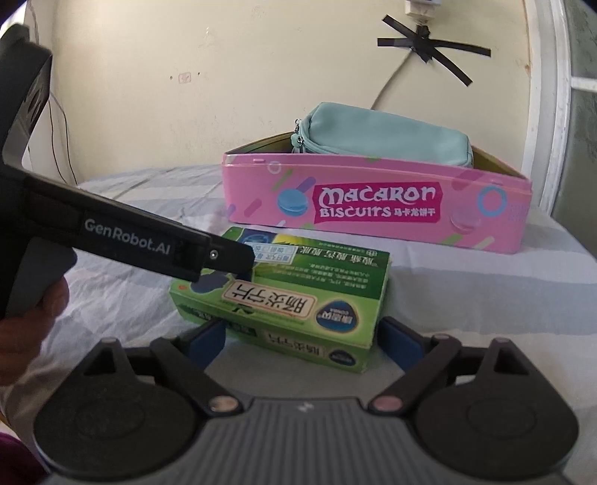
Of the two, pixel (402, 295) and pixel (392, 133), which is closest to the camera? pixel (402, 295)
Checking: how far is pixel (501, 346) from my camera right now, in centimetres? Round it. 7
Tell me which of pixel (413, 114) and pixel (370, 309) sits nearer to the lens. pixel (370, 309)
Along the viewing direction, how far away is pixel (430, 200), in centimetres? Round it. 21
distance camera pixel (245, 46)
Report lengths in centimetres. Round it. 44
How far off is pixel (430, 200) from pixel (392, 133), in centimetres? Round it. 15
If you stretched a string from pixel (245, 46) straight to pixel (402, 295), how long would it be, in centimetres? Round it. 56
